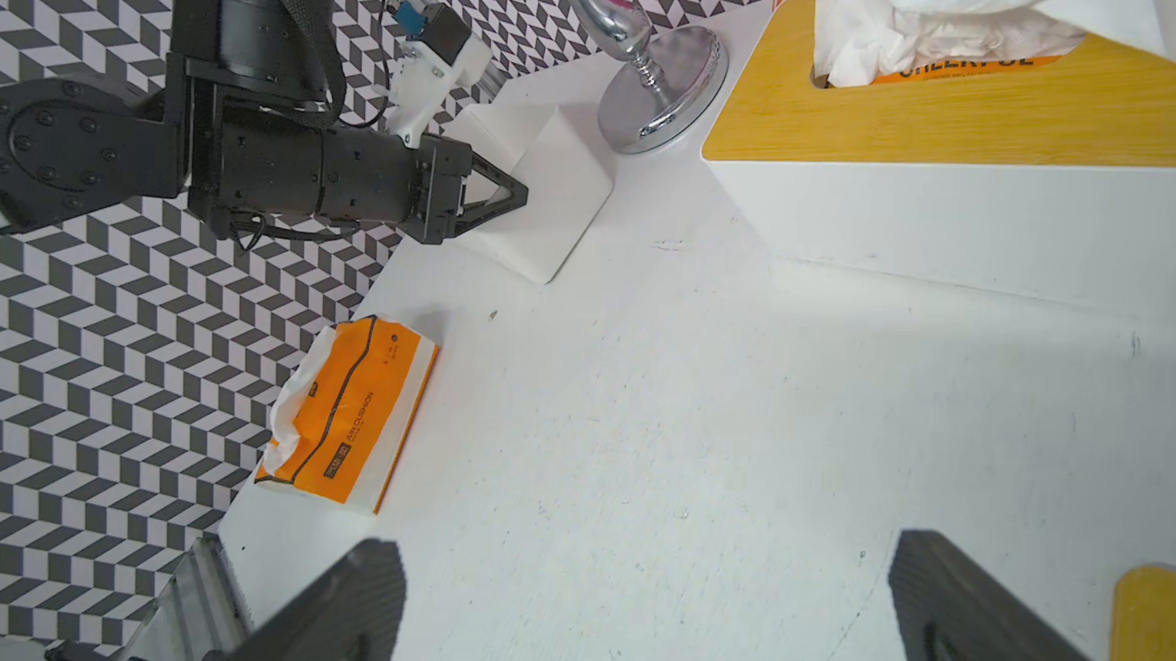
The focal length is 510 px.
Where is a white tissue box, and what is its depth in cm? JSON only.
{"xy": [563, 214], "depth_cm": 46.2}
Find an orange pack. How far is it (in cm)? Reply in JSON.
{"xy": [343, 412], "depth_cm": 44.3}
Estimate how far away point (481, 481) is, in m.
0.391
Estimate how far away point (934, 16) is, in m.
0.197
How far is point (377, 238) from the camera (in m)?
0.767
